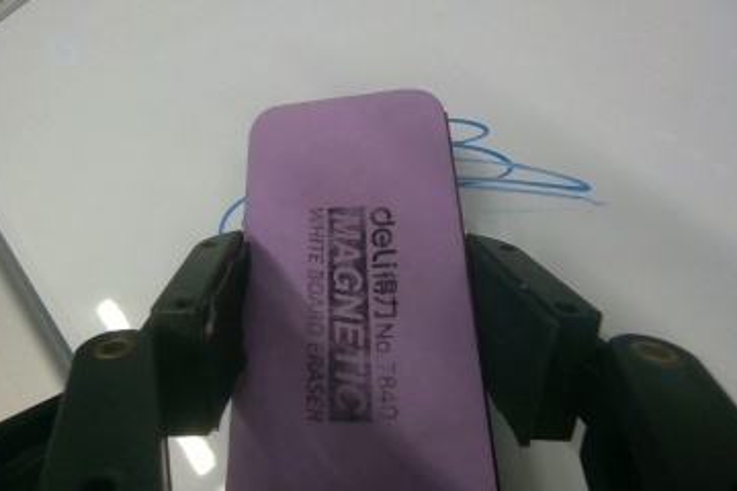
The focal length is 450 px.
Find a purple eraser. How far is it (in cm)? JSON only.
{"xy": [359, 414], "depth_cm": 8.0}
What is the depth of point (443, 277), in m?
0.09
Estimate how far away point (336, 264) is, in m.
0.09
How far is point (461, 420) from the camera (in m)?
0.08
